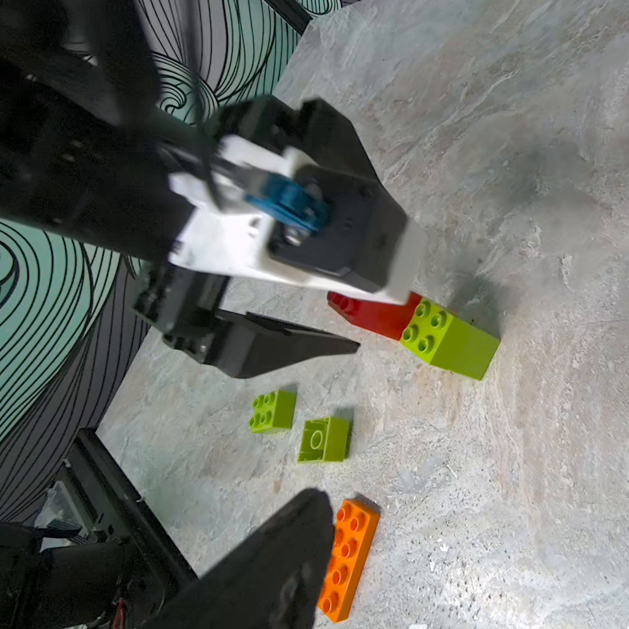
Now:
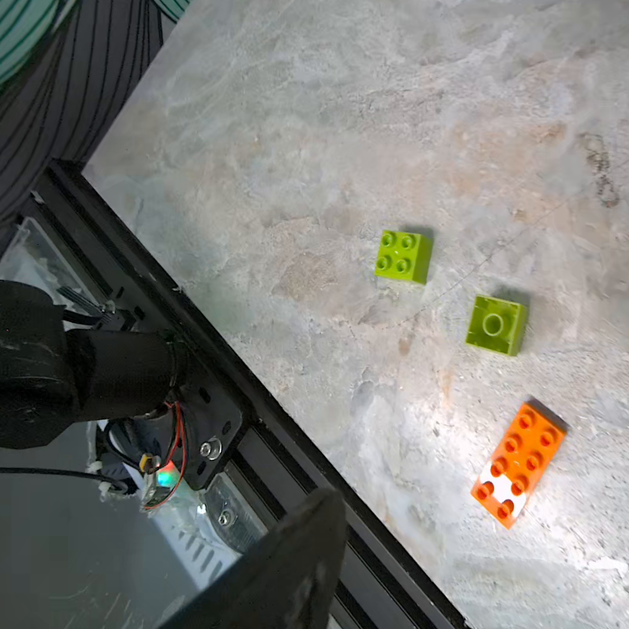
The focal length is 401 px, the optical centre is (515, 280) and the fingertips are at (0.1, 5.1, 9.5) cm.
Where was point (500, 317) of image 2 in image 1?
[320, 431]
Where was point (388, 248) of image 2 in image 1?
[258, 407]
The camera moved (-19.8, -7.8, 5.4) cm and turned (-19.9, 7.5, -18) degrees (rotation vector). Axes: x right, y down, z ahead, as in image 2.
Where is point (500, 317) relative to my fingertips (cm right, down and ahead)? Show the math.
In image 1: (320, 431)
Lens distortion: small
Without the rotation = (320, 431) rotated by (19.9, -7.5, 18) degrees = (243, 216)
Disparity in x = 243 - 500 = -257 px
Pixels from centre = 243 - 515 = -272 px
Depth = (focal length * move right - pixels from centre * move ahead) / disparity = (401 * (-19.8) - (-272) * 5.4) / (-257) = (-7939.8 - (-1468.8)) / (-257) = -6471 / (-257) = 25.2 cm
Right of the camera = (x - centre x) * depth / focal length = (500 - 515) * 25.2 / 401 = -0.9 cm
Down from the camera = (y - centre y) * depth / focal length = (317 - 280) * 25.2 / 401 = 2.3 cm
Offset = (right, down, depth) - fingertips = (-0.9, 2.3, 25.2) - (0.1, 5.1, 9.5) = (-1.0, -2.8, 15.7) cm
Is that point where the fingertips would close? no
